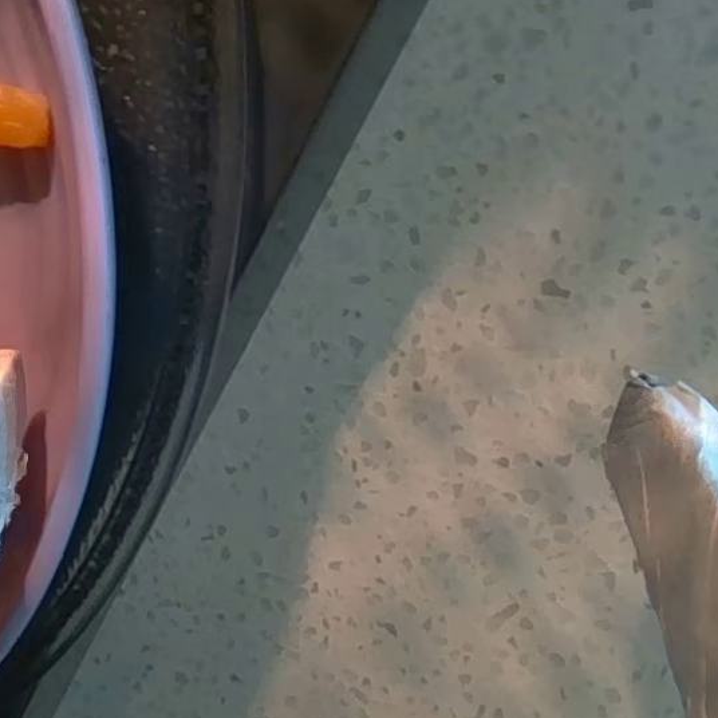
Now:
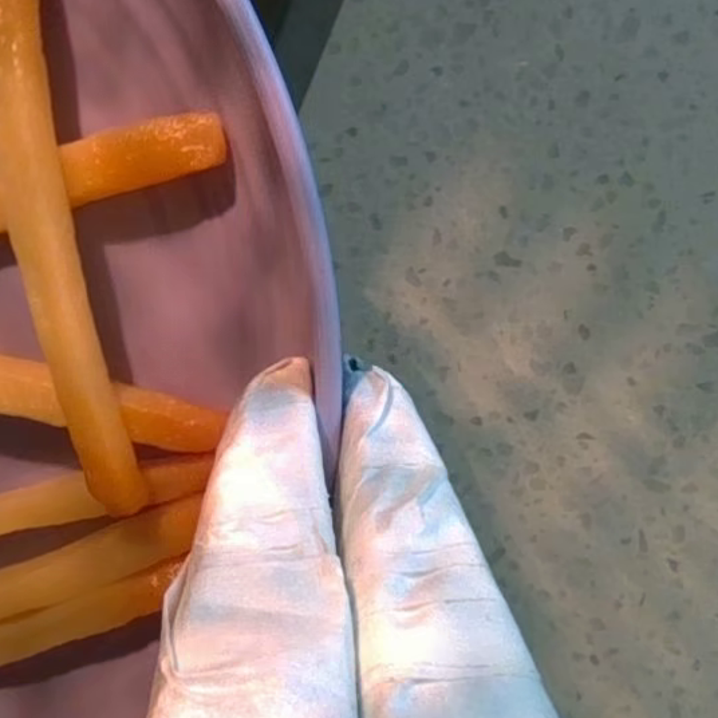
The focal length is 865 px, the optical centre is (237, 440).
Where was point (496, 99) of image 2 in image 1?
[560, 115]
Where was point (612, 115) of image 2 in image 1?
[684, 143]
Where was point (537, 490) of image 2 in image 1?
[562, 544]
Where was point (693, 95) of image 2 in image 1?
out of view
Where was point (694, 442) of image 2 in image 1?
out of view
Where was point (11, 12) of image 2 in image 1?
out of view
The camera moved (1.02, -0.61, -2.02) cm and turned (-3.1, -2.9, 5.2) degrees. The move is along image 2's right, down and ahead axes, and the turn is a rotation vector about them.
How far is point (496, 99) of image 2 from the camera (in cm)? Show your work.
In image 1: (560, 115)
Lens distortion: small
With the camera's turn undone = (560, 115) rotated by (3.1, 2.9, -5.2) degrees = (585, 22)
Shift in x = 585 - 496 = 89 px
Pixels from centre = 585 - 237 = 348 px
Depth = (focal length * move right - pixels from centre * move ahead) / shift = (865 * 1.02 - 348 * (-2.02)) / 89 = (882.3 - (-702.96)) / 89 = 1585.26 / 89 = 17.8 cm
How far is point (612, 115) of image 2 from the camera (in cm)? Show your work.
In image 1: (684, 143)
Lens distortion: small
With the camera's turn undone = (684, 143) rotated by (3.1, 2.9, -5.2) degrees = (719, 37)
Shift in x = 719 - 612 = 107 px
Pixels from centre = 719 - 237 = 482 px
Depth = (focal length * move right - pixels from centre * move ahead) / shift = (865 * 1.02 - 482 * (-2.02)) / 107 = (882.3 - (-973.64)) / 107 = 1855.94 / 107 = 17.3 cm
